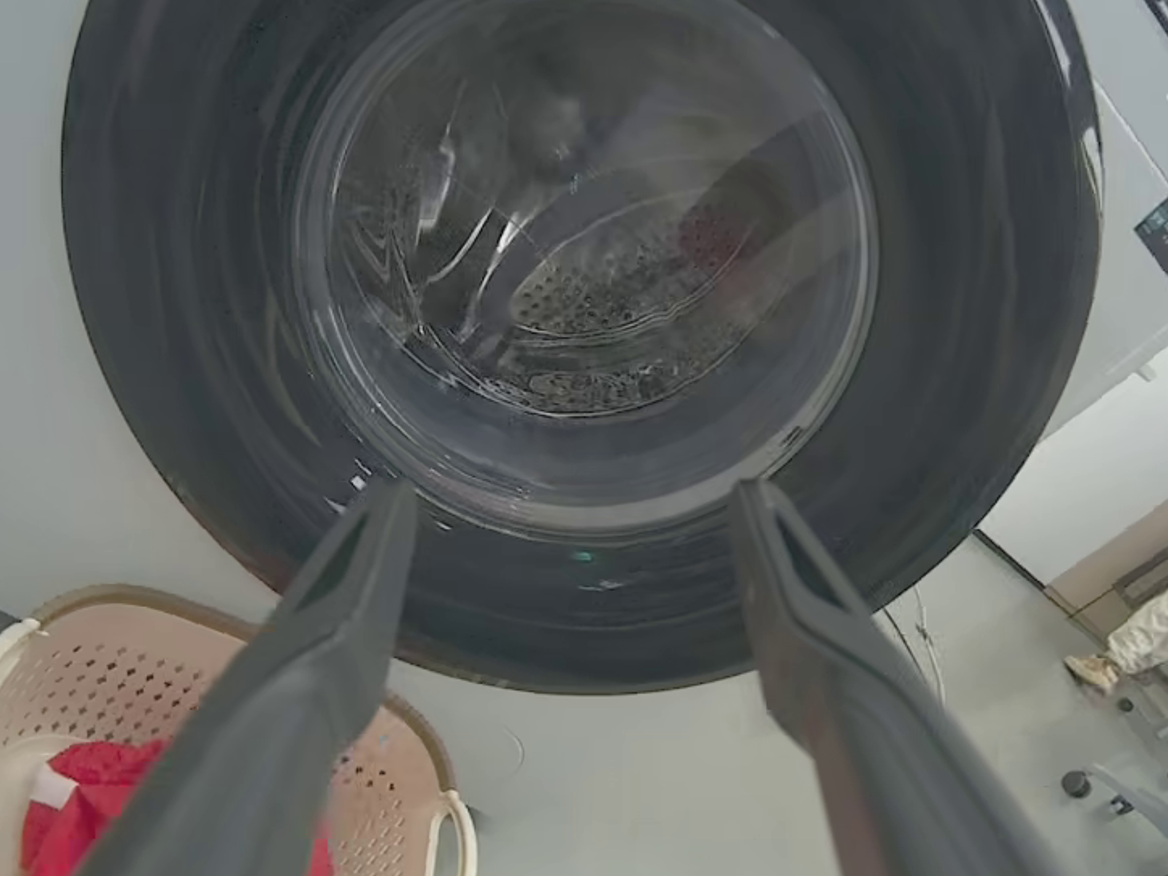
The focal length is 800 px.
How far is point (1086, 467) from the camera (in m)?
3.090
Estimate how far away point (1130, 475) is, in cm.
310.0
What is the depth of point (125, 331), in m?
0.363
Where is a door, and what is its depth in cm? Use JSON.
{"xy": [200, 208], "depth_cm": 35.0}
